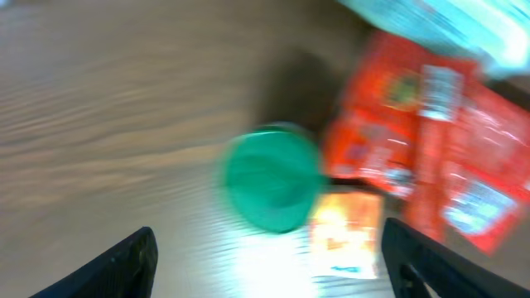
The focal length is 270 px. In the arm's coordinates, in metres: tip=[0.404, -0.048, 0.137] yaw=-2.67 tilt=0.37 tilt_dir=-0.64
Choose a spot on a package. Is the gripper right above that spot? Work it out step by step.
Package: pixel (346, 216)
Spot straight below the gripper: (280, 197)
Gap right in the picture ≈ 0.045 m
Gap up in the picture ≈ -0.029 m
Picture right, in the arm's axes = (cos(yaw), sin(yaw)) = (cos(-2.67), sin(-2.67)) = (-0.891, -0.454)
Picture up, in the arm's axes = (-sin(yaw), cos(yaw)) = (0.454, -0.891)
Move = gap right * picture right + gap up * picture up = 0.045 * (-0.891, -0.454) + (-0.029) * (0.454, -0.891) = (-0.053, 0.005) m
New position = tip + move = (0.404, -0.048) + (-0.053, 0.005) = (0.351, -0.043) m
Length of the move = sqrt((-0.053)^2 + 0.005^2) = 0.053 m
Lined up (within 0.02 m)? 0.053 >= 0.02, so no
